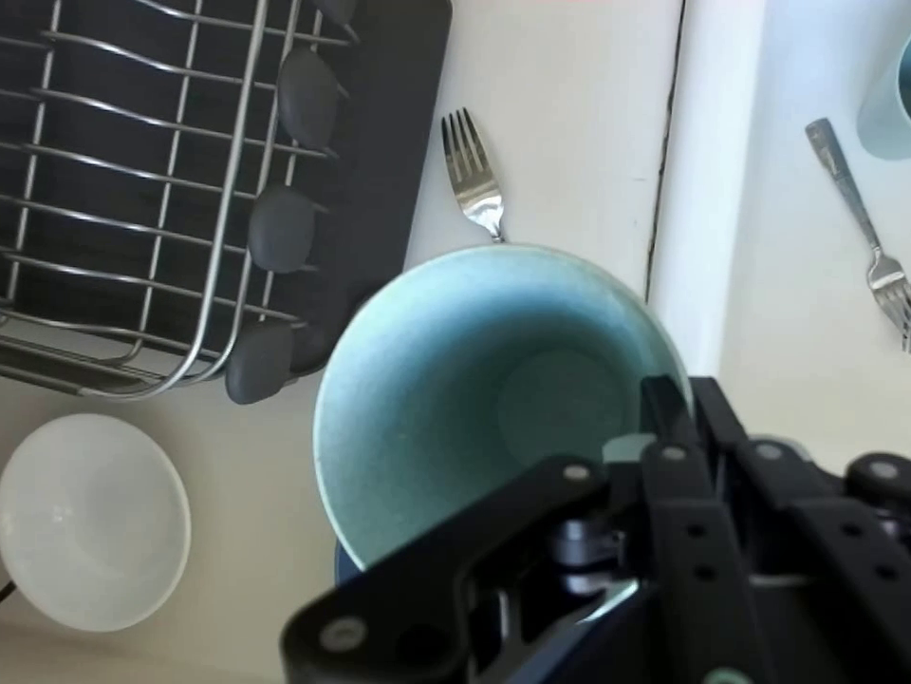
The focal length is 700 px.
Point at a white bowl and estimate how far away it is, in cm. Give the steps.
Pixel: (93, 530)
Edges: (92, 414), (92, 631)
Span in pixels = 631 - 414 = 217 px
Real span ≈ 13.6 cm
Distance = focal length × real span / span in pixels = 700 × 13.6 / 217 = 43.9 cm
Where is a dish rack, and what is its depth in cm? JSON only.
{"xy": [122, 148], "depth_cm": 39.7}
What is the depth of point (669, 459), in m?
0.126
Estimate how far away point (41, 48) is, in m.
0.395
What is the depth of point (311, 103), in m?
0.313
